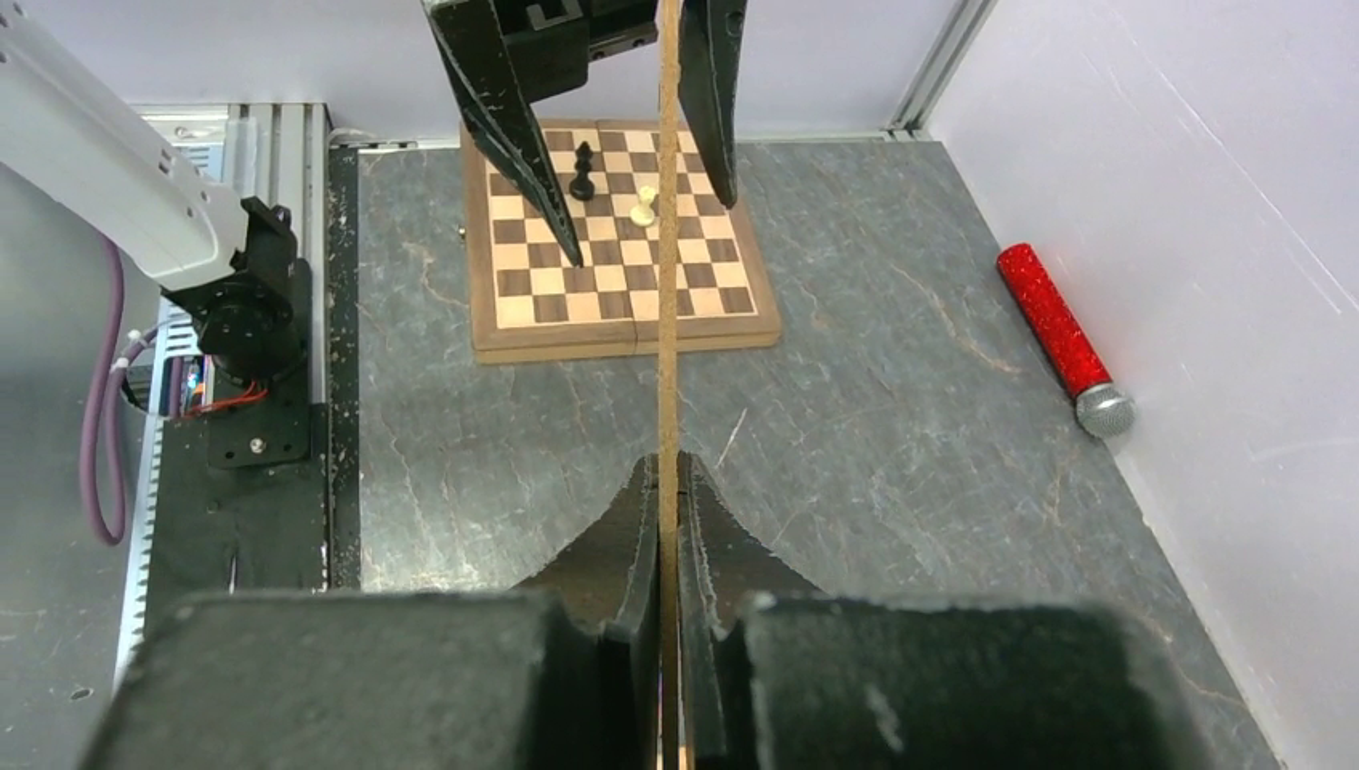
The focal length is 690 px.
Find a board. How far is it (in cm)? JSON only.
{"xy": [558, 312], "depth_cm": 62.6}
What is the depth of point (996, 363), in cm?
72.4
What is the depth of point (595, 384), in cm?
62.6
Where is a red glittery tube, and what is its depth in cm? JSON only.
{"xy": [1101, 405], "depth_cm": 66.6}
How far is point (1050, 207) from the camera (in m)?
0.748
